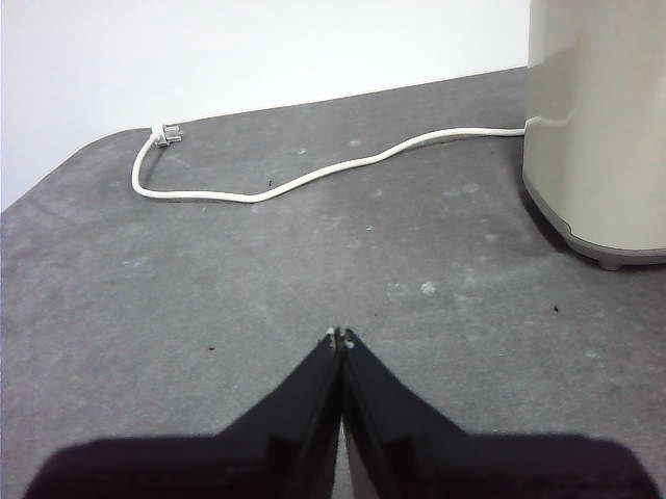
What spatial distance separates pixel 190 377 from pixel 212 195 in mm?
246

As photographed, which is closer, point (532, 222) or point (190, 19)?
point (532, 222)

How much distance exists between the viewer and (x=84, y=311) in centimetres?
37.0

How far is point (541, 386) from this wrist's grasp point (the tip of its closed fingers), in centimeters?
15.6

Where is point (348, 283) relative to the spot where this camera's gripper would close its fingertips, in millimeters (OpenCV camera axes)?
(5, -3, 209)

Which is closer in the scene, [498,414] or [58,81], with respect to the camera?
[498,414]

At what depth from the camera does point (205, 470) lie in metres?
0.053

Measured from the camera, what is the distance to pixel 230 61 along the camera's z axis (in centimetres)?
69.9

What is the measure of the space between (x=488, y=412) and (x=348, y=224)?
8.46 inches

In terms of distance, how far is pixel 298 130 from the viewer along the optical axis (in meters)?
0.634

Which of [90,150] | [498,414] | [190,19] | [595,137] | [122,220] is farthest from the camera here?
[90,150]

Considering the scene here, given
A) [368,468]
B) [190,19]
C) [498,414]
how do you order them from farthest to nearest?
1. [190,19]
2. [498,414]
3. [368,468]

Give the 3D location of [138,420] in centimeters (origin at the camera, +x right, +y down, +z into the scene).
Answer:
(-11.5, 9.7, 27.1)

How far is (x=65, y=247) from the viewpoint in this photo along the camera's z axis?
1.529ft

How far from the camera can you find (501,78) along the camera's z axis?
0.669 metres

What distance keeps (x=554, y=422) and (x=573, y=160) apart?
0.505 ft

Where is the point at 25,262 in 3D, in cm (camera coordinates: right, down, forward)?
(-30.2, 1.2, 45.6)

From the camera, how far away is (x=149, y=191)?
0.527 m

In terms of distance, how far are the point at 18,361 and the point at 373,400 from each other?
1.121ft

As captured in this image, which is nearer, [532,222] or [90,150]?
[532,222]

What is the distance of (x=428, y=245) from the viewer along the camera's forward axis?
36.3cm

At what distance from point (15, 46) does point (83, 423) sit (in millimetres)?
640

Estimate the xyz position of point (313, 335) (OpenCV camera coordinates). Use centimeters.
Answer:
(-1.7, 5.5, 30.3)

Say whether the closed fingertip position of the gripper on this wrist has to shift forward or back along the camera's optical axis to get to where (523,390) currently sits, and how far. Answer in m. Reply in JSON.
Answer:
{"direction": "forward", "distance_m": 0.109}

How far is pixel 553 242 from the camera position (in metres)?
0.339

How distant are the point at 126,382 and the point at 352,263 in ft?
0.565

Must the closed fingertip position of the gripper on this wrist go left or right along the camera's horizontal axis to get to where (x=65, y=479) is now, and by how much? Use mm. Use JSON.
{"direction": "left", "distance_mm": 30}
